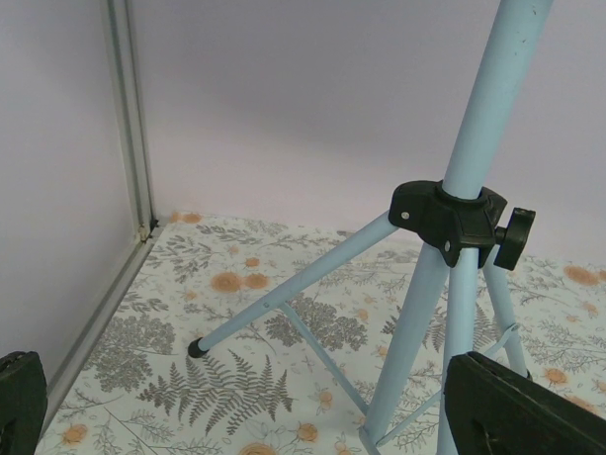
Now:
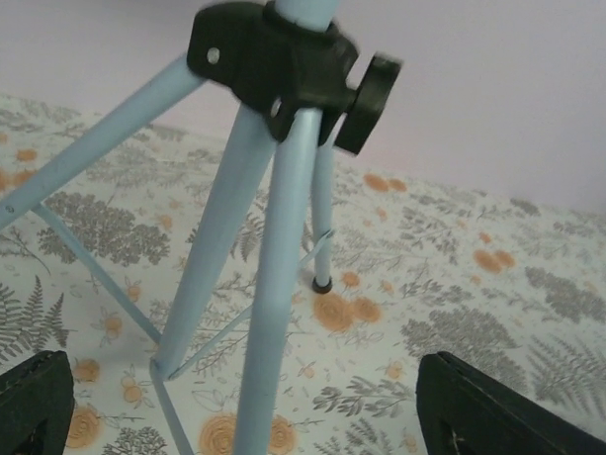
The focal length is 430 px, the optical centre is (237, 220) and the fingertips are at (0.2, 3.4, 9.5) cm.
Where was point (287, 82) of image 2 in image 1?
[453, 232]
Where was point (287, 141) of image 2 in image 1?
[456, 267]
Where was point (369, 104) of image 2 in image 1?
[515, 238]
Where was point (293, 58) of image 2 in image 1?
[455, 218]
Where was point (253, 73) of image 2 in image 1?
[431, 225]
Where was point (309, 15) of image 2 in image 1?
[465, 191]
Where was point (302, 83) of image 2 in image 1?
[462, 233]
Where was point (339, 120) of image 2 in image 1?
[493, 249]
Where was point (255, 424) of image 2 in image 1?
out of view
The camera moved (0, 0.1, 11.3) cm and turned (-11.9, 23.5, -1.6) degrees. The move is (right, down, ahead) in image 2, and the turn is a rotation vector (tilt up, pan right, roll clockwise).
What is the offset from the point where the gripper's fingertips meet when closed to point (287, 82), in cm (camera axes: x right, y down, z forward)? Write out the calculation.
In image 1: (453, 232)
Lens distortion: small
Corrected for the turn = (453, 232) rotated by (11.9, -23.5, 1.6) degrees = (263, 147)
Parallax in y = 147 − 82 = 65 px
Pixels from centre = 147 − 220 = -73 px
Depth = (focal length × move down − pixels from centre × move ahead) / parallax = (430 × 0.1 − (-73) × 11.3) / 65 = (43 − (-824.9)) / 65 = 867.9 / 65 = 13.4 cm
Right of the camera = (x − centre x) × depth / focal length = (287 − 237) × 13.4 / 430 = 1.6 cm
Down from the camera = (y − centre y) × depth / focal length = (82 − 220) × 13.4 / 430 = -4.3 cm
Offset = (right, down, depth) − fingertips = (1.6, -4.3, 13.4) − (0.2, 3.4, 9.5) = (1.4, -7.7, 3.9) cm
Is that point where the fingertips would close? no
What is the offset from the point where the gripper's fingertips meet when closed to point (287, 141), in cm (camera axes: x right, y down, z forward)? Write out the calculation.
In image 1: (456, 267)
Lens distortion: small
Corrected for the turn = (456, 267) rotated by (11.9, -23.5, 1.6) degrees = (263, 179)
Parallax in y = 179 − 141 = 38 px
Pixels from centre = 179 − 220 = -41 px
Depth = (focal length × move down − pixels from centre × move ahead) / parallax = (430 × 0.1 − (-41) × 11.3) / 38 = (43 − (-463.3)) / 38 = 506.3 / 38 = 13.3 cm
Right of the camera = (x − centre x) × depth / focal length = (287 − 237) × 13.3 / 430 = 1.5 cm
Down from the camera = (y − centre y) × depth / focal length = (141 − 220) × 13.3 / 430 = -2.4 cm
Offset = (right, down, depth) − fingertips = (1.5, -2.4, 13.3) − (0.2, 3.4, 9.5) = (1.3, -5.8, 3.8) cm
Is that point where the fingertips would close? no
